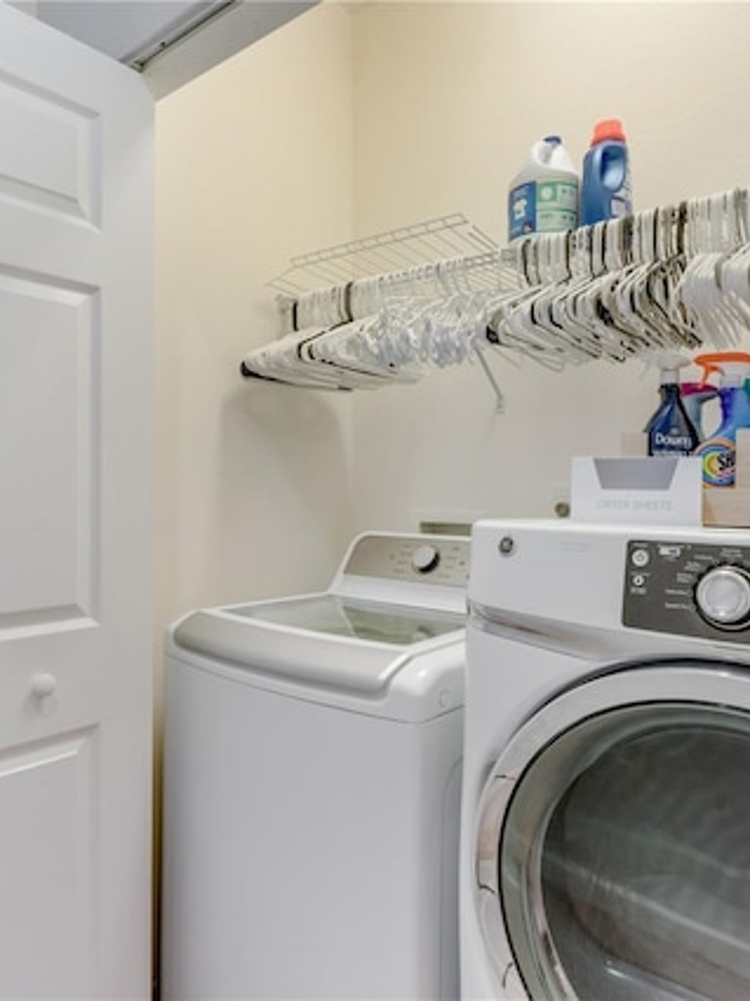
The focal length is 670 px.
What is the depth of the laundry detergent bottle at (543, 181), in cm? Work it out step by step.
Edge pixels: (546, 136), (546, 233)
Real span ≈ 18.7 cm
Span in the image = 233 - 136 = 97 px
Distance = focal length * real span / span in the image = 670 * 18.7 / 97 = 129.2 cm
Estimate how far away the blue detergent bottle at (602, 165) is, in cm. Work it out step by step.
Edge pixels: (605, 119), (605, 221)
Real span ≈ 19.3 cm
Span in the image = 221 - 119 = 102 px
Distance = focal length * real span / span in the image = 670 * 19.3 / 102 = 126.8 cm
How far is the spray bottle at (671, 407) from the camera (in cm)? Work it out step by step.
Edge pixels: (663, 352), (674, 456)
Real span ≈ 17.6 cm
Span in the image = sqrt((674 - 663)^2 + (456 - 352)^2) = 105 px
Distance = focal length * real span / span in the image = 670 * 17.6 / 105 = 112.3 cm
